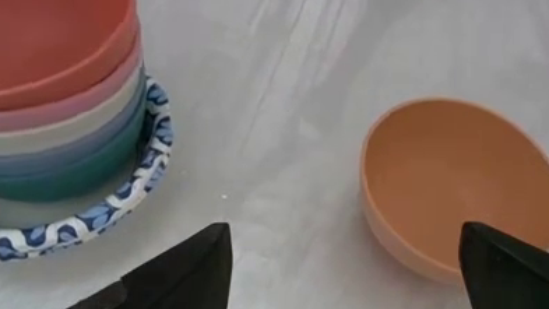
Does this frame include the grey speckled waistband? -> No
